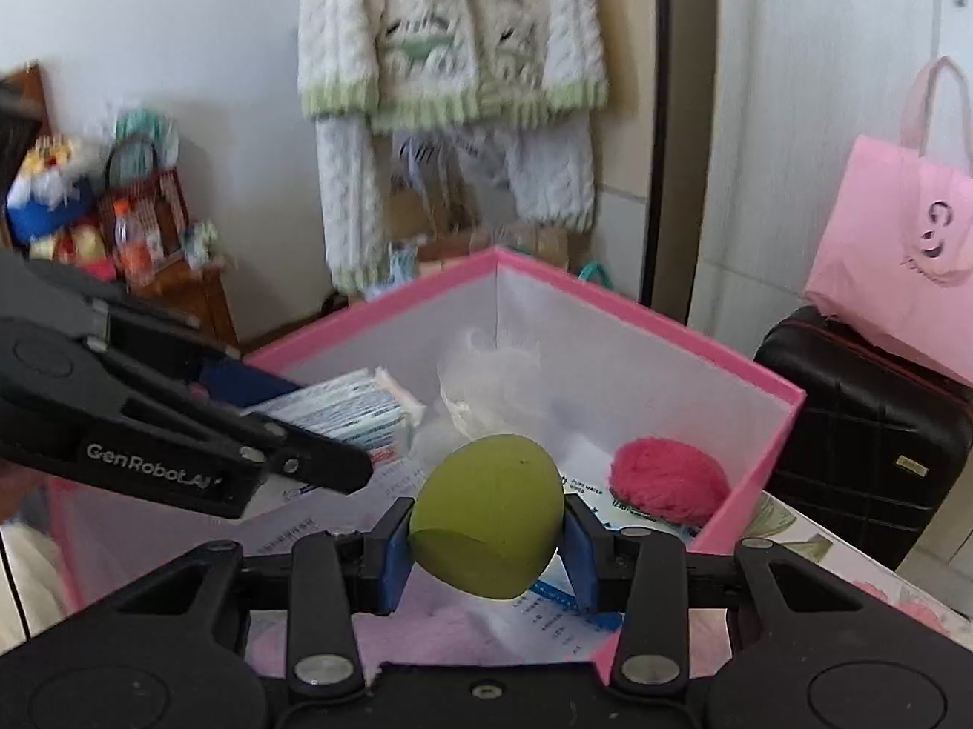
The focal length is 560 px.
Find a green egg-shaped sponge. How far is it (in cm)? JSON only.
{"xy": [486, 517], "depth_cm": 11.8}
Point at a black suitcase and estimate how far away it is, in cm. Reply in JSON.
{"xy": [882, 437], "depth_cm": 58.5}
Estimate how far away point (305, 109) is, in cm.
75.5
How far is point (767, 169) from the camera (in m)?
0.754
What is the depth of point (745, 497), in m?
0.207
